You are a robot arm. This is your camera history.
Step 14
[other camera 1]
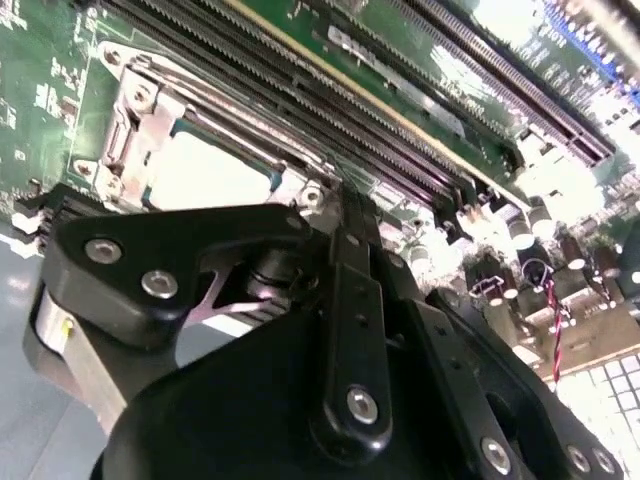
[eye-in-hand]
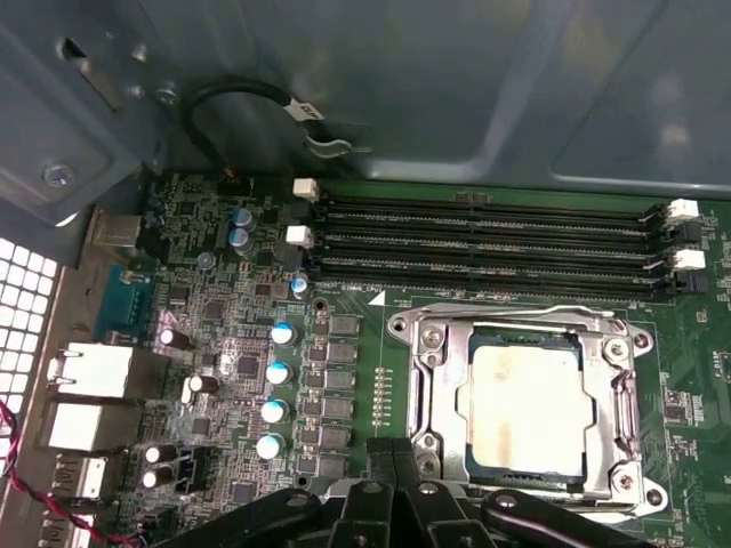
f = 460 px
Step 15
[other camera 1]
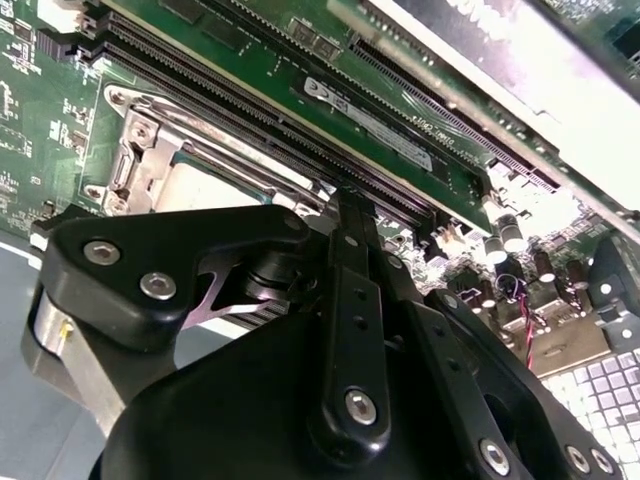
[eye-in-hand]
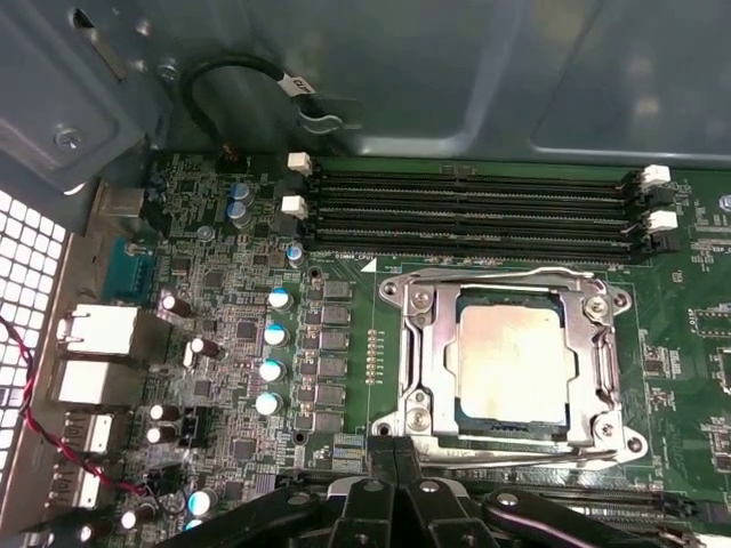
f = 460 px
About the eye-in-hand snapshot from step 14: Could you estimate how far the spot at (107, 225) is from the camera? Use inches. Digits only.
6.6
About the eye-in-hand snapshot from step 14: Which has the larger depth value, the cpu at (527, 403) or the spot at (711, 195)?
spot at (711, 195)
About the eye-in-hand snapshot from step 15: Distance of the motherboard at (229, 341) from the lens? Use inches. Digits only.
7.3
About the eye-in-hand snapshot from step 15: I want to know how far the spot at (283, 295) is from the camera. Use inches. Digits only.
7.1
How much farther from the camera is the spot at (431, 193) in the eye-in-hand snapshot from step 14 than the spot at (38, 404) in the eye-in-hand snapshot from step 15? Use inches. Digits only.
1.8
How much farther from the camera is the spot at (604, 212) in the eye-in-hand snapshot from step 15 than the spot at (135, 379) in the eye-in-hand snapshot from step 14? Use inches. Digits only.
1.4
